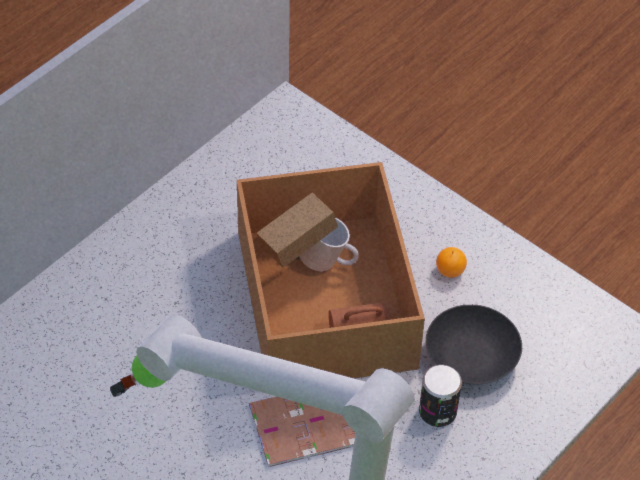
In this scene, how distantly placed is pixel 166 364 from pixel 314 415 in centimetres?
61.9

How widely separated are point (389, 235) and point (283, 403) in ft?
1.370

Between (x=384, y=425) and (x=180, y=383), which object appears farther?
(x=180, y=383)

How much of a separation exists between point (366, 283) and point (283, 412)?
14.13 inches

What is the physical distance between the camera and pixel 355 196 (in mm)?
3343

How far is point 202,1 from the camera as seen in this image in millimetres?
3218

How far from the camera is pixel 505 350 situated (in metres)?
3.190

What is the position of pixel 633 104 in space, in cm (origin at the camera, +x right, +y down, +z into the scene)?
(92.6, -40.0, 476.3)

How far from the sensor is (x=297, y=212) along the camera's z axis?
10.528 feet

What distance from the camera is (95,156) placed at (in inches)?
126.91

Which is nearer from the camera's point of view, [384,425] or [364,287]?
[384,425]

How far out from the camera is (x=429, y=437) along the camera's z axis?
307.5 centimetres

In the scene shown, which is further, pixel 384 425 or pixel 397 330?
pixel 397 330

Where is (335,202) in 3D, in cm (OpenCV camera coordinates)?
(3.2, -7.8, 334.6)

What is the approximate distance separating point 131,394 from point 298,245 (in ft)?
1.434

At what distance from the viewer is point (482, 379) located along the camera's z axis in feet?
10.315

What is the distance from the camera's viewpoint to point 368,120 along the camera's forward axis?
470.1 centimetres
